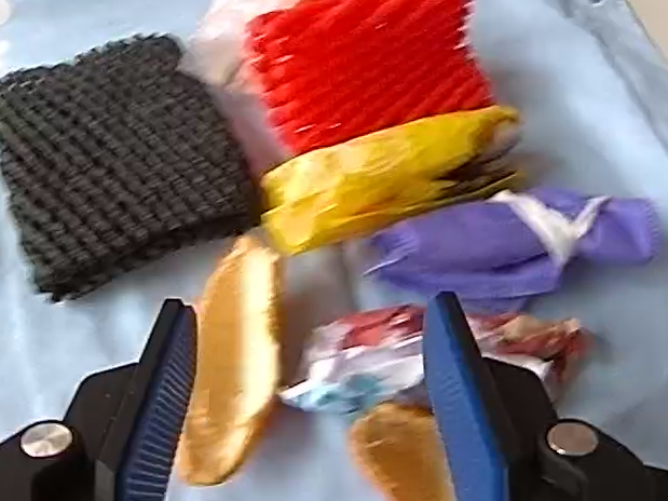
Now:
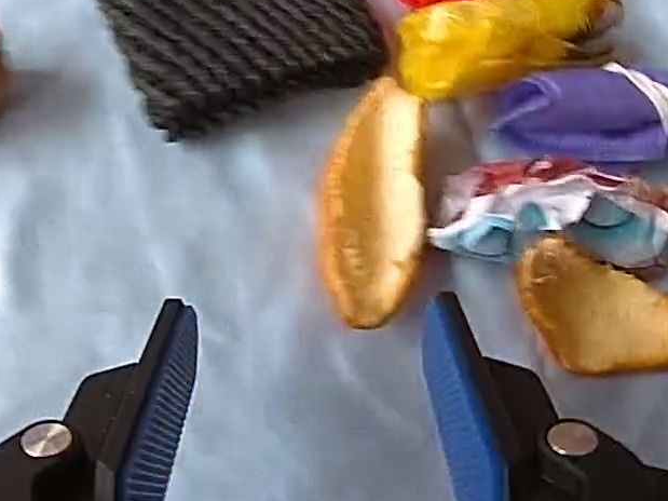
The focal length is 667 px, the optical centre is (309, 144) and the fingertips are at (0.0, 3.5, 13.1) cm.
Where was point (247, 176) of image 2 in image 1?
[122, 333]
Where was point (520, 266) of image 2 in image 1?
[354, 431]
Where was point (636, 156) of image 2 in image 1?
[525, 290]
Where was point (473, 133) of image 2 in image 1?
[352, 277]
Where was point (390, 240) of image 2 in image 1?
[243, 397]
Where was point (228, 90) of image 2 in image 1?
[95, 257]
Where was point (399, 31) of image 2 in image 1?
[265, 186]
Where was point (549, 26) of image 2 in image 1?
[424, 165]
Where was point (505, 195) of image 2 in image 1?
[347, 359]
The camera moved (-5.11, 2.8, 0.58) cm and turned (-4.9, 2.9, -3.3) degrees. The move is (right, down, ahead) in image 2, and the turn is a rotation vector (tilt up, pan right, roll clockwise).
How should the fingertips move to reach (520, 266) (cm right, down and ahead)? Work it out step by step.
Same point in image 1: (354, 431)
Lens distortion: noticeable, but triangulation still works here
With the camera's turn undone = (354, 431) rotated by (4.9, -2.9, 3.3) degrees = (305, 366)
Parallax in x = 305 - 520 = -215 px
Pixels from centre = 305 - 309 = -4 px
Depth = (focal length * move right - pixels from centre * move ahead) / parallax = (667 * (-5.11) - (-4) * 0.58) / (-215) = (-3408.37 - (-2.32)) / (-215) = -3406.05 / (-215) = 15.8 cm
Right of the camera ~ 5.3 cm
Down from the camera ~ 3.1 cm
From the fingertips = (right, down, depth) - fingertips = (5.3, 3.1, 15.8) - (0.0, 3.5, 13.1) = (5.3, -0.4, 2.7) cm
Between the fingers? no
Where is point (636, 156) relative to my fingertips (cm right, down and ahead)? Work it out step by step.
Same point in image 1: (525, 290)
Lens distortion: too large to triangulate
Depth ~ 19.4 cm
Right of the camera ~ 10.4 cm
Down from the camera ~ 0.4 cm
From the fingertips = (right, down, depth) - fingertips = (10.4, 0.4, 19.4) - (0.0, 3.5, 13.1) = (10.4, -3.1, 6.3) cm
Between the fingers? no
